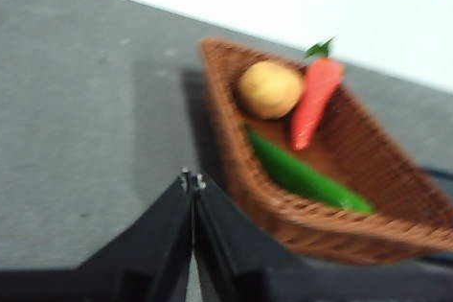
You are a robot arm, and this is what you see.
Query: Turn the image a quarter turn counterclockwise. Which of the potato or the pepper at (x=301, y=175) would then be further left?
Result: the potato
Query: Relative to the pepper at (x=301, y=175), which way, left or right in the camera view, is the gripper's sideways misalignment?
Result: left
Query: Rotate the picture 90 degrees clockwise: which edge, top or bottom, is the pepper at (x=301, y=175) now closer to?
Result: bottom
